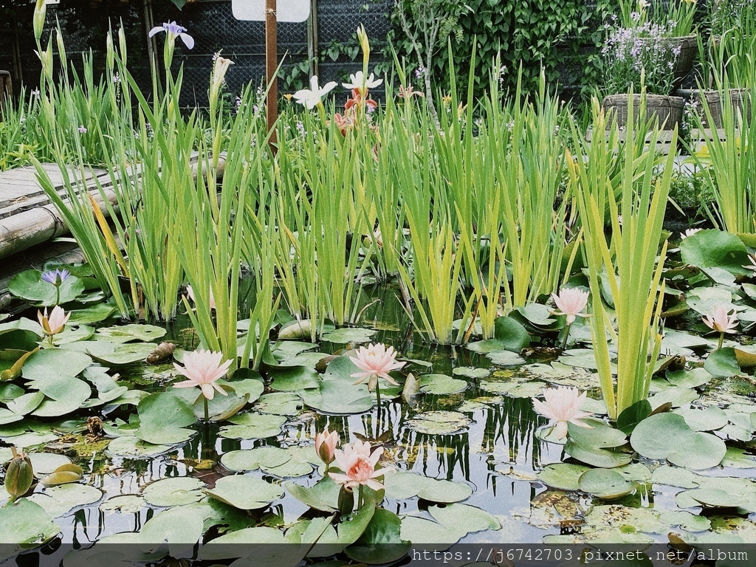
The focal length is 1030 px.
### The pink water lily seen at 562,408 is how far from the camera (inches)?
86.5

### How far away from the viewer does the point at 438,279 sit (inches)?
114.8

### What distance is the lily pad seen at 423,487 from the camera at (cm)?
215.1

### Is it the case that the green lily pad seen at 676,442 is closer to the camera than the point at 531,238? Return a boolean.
true

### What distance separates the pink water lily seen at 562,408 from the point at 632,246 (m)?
0.407

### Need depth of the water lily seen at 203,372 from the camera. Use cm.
232.7

